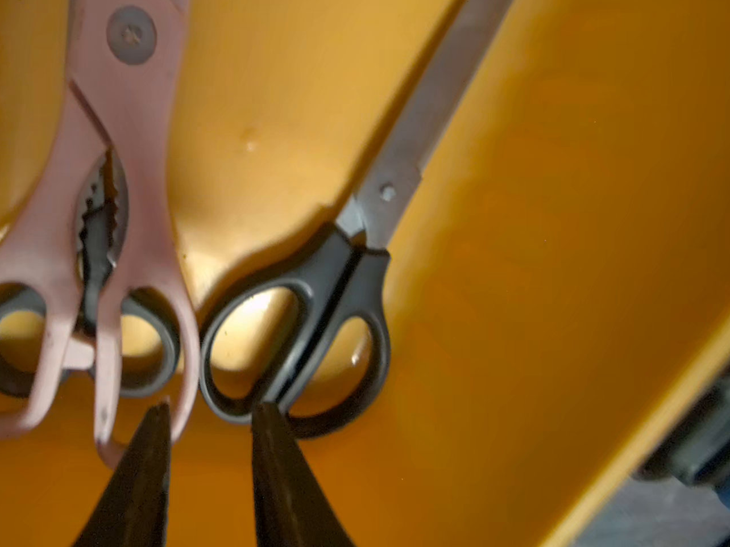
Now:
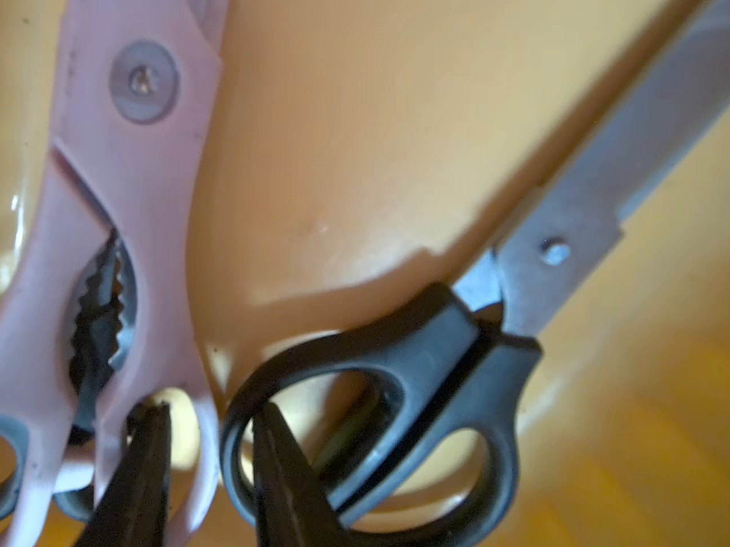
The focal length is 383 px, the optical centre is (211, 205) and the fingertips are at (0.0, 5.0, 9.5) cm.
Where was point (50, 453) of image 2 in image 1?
[63, 324]
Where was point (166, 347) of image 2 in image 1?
[152, 245]
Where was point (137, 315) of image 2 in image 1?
[129, 217]
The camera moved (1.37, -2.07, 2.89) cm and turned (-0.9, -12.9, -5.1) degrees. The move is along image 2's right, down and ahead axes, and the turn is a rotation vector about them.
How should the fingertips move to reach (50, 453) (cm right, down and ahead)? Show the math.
Same point in image 1: (63, 324)
Lens distortion: small
Without the rotation = (63, 324) rotated by (0.9, 12.9, 5.1) degrees = (147, 301)
Disparity in y = 301 - 453 = -152 px
Pixels from centre = 301 - 205 = 96 px
Depth = (focal length × move down - pixels from centre × move ahead) / disparity = (383 × (-2.07) - 96 × 2.89) / (-152) = (-792.81 - 277.44) / (-152) = -1070.25 / (-152) = 7.0 cm
Right of the camera ≈ -3.0 cm
Down from the camera ≈ 4.3 cm
Offset = (right, down, depth) - fingertips = (-3.0, 4.3, 7.0) - (0.0, 5.0, 9.5) = (-3.0, -0.7, -2.5) cm
Is that point where the fingertips would close? no
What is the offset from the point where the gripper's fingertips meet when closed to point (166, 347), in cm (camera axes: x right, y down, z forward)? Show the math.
Same point in image 1: (152, 245)
Lens distortion: small
Without the rotation = (152, 245) rotated by (0.9, 12.9, 5.1) degrees = (236, 237)
Disparity in y = 237 - 347 = -110 px
Pixels from centre = 237 - 205 = 32 px
Depth = (focal length × move down - pixels from centre × move ahead) / disparity = (383 × (-2.07) - 32 × 2.89) / (-110) = (-792.81 - 92.48) / (-110) = -885.29 / (-110) = 8.0 cm
Right of the camera ≈ -0.9 cm
Down from the camera ≈ 2.8 cm
Offset = (right, down, depth) - fingertips = (-0.9, 2.8, 8.0) - (0.0, 5.0, 9.5) = (-0.9, -2.2, -1.5) cm
Is that point where the fingertips would close? no
